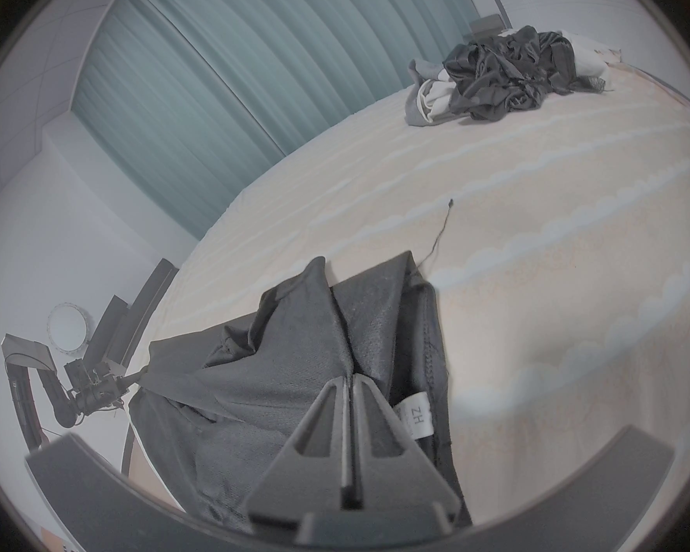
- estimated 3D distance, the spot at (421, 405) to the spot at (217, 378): 16.7 centimetres.
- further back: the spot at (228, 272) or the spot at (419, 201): The spot at (228, 272).
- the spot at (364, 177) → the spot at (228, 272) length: 30.7 centimetres.
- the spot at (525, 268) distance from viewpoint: 9.6 centimetres.
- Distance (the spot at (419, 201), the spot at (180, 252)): 271.5 centimetres.
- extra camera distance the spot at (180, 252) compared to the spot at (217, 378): 182.5 centimetres.
